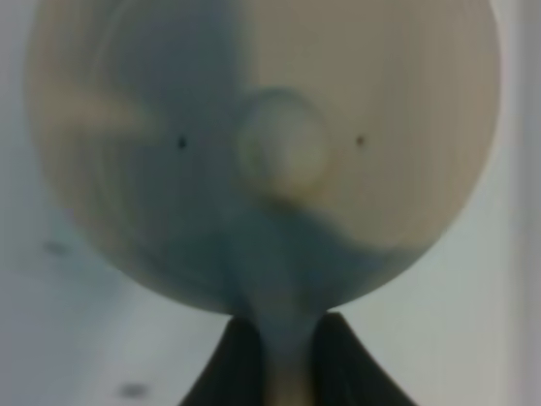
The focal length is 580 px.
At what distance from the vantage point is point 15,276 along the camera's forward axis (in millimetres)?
215

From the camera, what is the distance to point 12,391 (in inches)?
8.80

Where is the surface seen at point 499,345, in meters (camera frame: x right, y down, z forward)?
(0.179, 0.111, 0.466)

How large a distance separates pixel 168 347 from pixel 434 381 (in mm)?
232

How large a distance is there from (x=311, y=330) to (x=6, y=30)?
0.153 meters

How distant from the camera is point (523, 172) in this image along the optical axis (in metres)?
0.412

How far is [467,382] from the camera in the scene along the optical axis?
0.453 m

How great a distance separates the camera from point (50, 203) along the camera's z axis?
217mm

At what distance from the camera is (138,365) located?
0.839 ft

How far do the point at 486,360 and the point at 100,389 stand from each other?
32.2 cm

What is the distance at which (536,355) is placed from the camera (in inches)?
20.10

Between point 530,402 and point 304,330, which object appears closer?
point 304,330

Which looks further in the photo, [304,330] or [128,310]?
[128,310]

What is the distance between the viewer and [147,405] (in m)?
0.265

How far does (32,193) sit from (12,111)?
1.19 inches

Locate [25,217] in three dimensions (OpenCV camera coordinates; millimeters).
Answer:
(-90, 5, 214)

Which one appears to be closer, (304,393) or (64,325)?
(304,393)
